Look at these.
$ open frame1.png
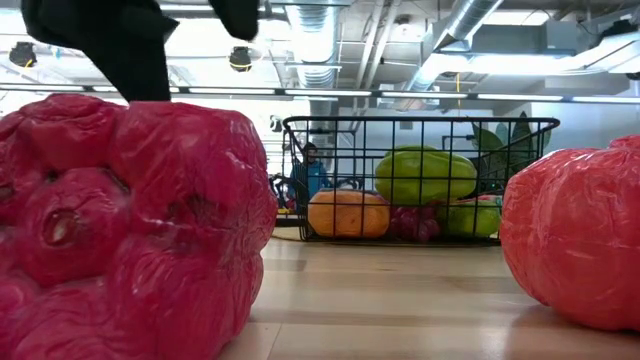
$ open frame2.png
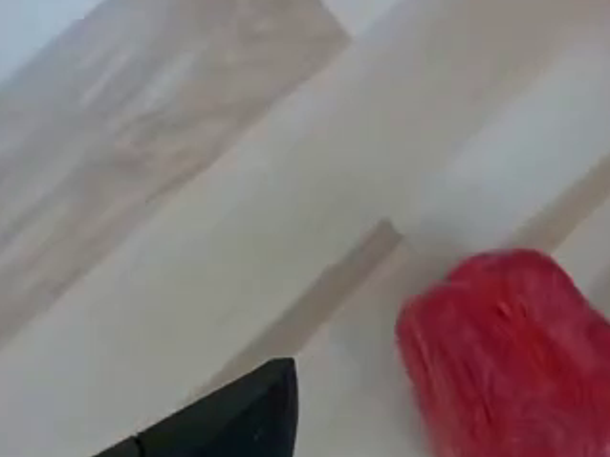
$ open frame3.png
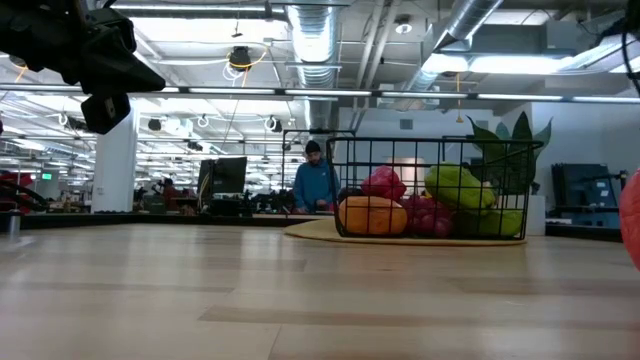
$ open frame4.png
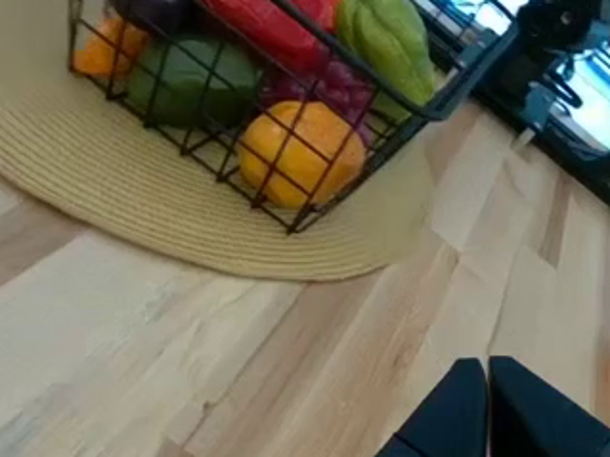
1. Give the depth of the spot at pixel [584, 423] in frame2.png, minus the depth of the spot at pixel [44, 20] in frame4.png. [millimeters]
-280 mm
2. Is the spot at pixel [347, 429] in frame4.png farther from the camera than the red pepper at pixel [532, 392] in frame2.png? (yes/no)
yes
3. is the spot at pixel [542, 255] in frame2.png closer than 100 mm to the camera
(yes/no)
no
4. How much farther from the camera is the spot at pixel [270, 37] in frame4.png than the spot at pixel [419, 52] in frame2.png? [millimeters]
204 mm
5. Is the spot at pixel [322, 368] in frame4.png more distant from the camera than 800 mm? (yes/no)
no
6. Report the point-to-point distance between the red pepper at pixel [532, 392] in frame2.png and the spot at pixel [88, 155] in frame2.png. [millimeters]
128 mm
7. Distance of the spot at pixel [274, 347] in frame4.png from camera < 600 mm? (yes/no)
yes
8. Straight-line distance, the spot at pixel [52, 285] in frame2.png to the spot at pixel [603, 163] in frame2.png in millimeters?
164 mm
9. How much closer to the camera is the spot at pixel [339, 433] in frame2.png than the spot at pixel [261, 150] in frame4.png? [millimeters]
178 mm
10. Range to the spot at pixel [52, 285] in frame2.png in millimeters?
176 mm
